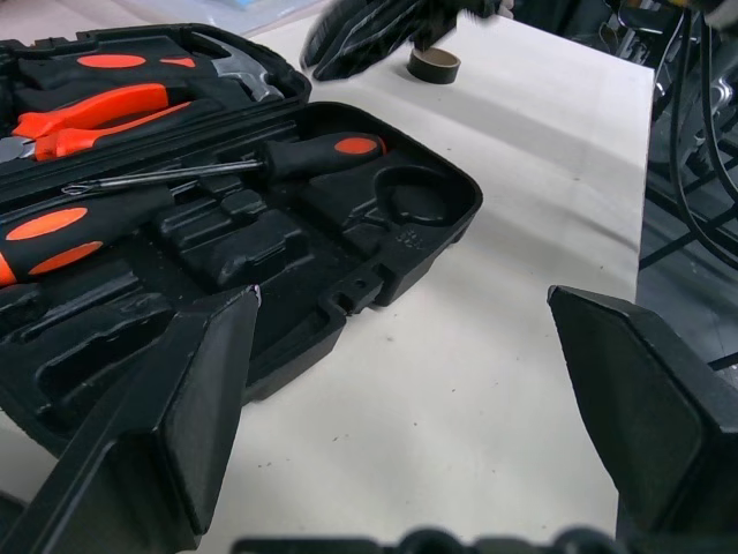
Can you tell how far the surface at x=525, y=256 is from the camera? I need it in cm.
~27.8 cm.
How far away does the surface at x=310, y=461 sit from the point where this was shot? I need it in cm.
~16.6 cm.
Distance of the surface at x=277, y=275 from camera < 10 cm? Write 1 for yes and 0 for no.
0
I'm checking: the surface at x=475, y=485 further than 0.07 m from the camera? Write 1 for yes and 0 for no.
1
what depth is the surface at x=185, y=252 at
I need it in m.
~0.200 m.
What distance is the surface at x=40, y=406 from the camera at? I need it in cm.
~13.7 cm.
